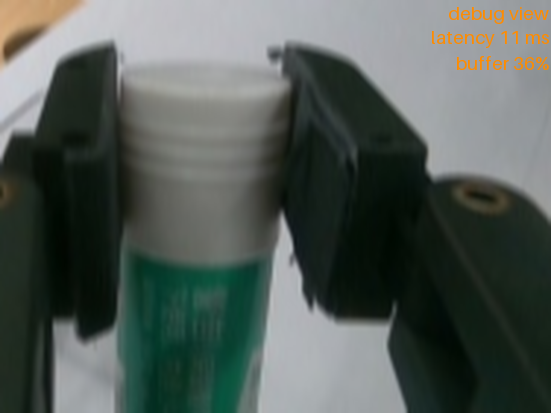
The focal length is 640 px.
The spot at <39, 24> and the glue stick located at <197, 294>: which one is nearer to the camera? The glue stick located at <197, 294>
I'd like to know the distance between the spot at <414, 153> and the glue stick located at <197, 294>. 4.1 centimetres
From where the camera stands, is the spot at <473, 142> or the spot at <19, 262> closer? The spot at <19, 262>
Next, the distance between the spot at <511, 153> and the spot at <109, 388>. 24.2 centimetres
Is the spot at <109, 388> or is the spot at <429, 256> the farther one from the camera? The spot at <109, 388>
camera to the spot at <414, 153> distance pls 8.6 centimetres
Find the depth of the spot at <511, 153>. 36.5 centimetres
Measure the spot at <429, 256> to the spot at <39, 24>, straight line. 42.7 centimetres
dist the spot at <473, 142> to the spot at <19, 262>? 33.4 centimetres
